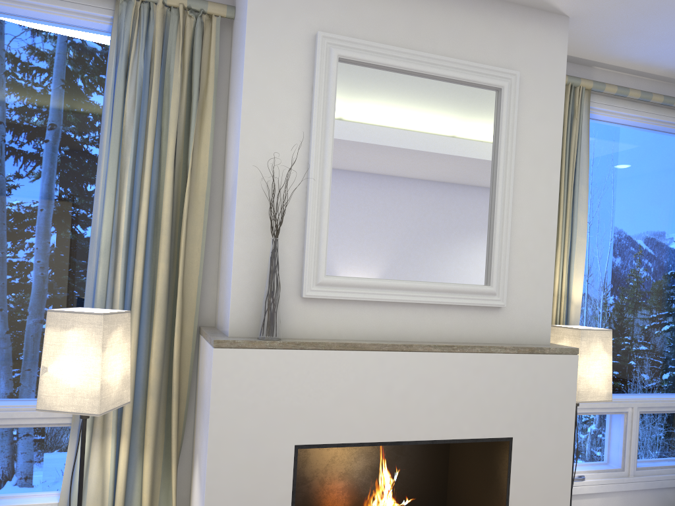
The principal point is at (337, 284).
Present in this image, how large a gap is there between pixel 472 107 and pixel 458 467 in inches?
61.0

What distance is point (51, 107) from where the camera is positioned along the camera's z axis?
7.32 feet

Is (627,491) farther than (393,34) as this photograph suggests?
Yes

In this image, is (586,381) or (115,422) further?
(586,381)

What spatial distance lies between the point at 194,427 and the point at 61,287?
749 mm

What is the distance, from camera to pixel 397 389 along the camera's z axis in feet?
6.90

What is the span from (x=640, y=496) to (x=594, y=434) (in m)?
0.45

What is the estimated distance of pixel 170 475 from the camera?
7.50 feet

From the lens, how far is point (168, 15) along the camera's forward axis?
2234 mm

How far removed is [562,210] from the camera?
2.81 m

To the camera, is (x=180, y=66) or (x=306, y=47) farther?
(x=180, y=66)

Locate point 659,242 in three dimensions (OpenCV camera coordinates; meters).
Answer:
(1.77, -0.23, 3.21)

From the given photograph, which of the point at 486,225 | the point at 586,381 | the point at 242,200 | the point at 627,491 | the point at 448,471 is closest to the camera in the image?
the point at 242,200

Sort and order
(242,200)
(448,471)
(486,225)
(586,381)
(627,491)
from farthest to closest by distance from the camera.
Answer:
(627,491), (448,471), (586,381), (486,225), (242,200)

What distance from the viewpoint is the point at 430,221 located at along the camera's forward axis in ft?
7.32

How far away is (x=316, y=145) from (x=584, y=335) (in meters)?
1.41

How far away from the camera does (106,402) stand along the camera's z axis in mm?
1840

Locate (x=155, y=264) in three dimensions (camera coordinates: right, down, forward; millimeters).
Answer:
(-689, -75, 2216)

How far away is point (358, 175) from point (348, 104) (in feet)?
0.85

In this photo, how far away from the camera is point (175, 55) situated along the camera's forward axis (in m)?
2.22

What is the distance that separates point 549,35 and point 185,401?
2089 mm

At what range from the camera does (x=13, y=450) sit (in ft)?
7.09

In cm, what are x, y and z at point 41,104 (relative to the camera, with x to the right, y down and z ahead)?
(-113, -68, 222)
